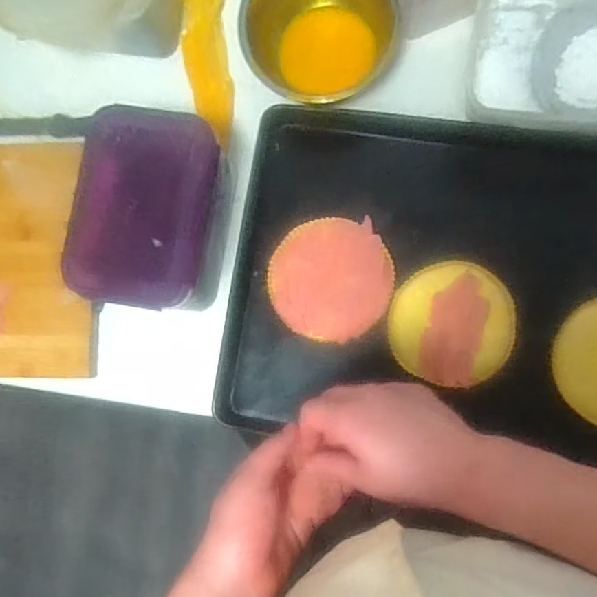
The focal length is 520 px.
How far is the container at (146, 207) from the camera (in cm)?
61.6
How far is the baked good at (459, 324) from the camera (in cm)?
61.1
